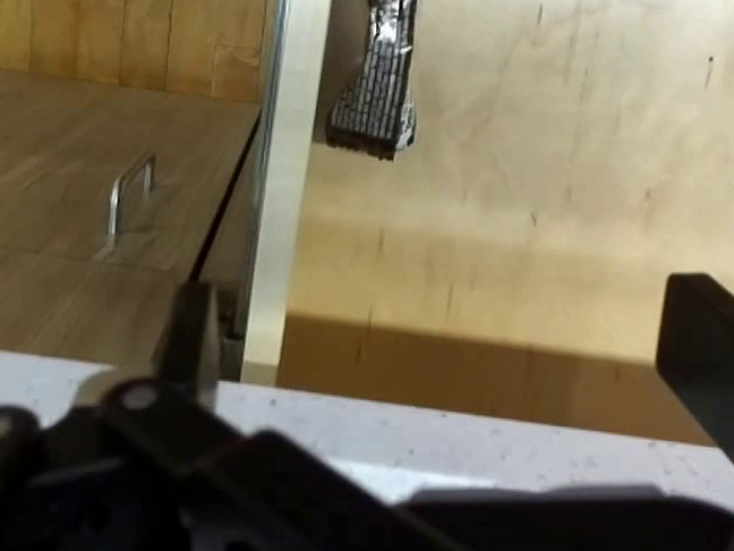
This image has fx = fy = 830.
point x=190, y=144 camera range (centimeters) ... 72
depth at the drawer at x=571, y=137 (centimeters) ... 36
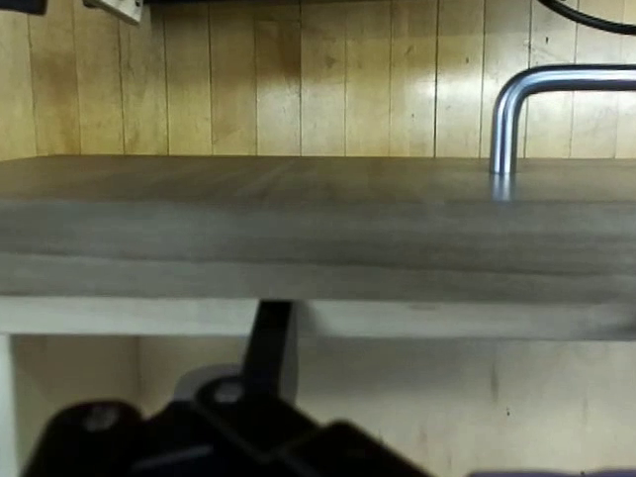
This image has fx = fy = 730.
point x=119, y=243 camera range (centimeters) ... 14
depth at point x=430, y=278 (centimeters) ... 14
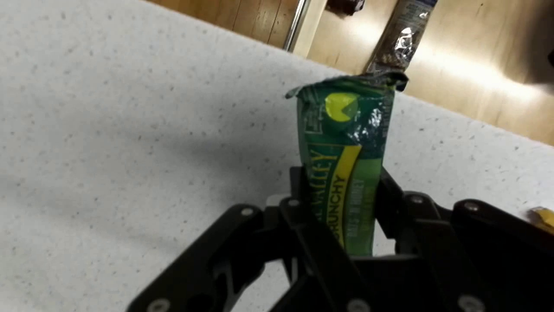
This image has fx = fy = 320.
the green granola bar at x=346, y=130 camera range (centimeters) ... 14
depth at point x=432, y=75 (centimeters) ... 35
